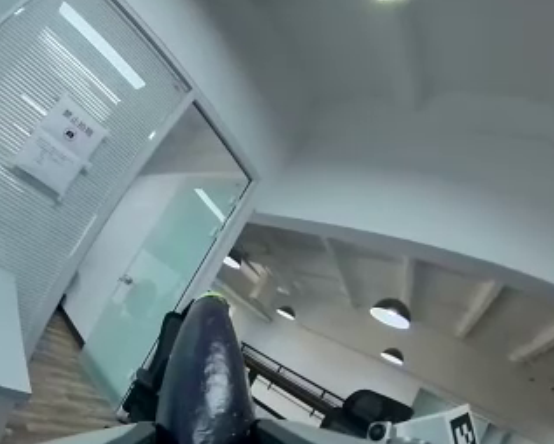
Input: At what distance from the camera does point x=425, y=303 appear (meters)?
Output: 5.56 meters
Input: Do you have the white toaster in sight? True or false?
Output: false
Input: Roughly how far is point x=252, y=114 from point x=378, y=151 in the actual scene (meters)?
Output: 1.12 meters
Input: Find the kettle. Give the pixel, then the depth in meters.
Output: no kettle in this image
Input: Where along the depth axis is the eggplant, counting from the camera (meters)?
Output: 0.08 meters
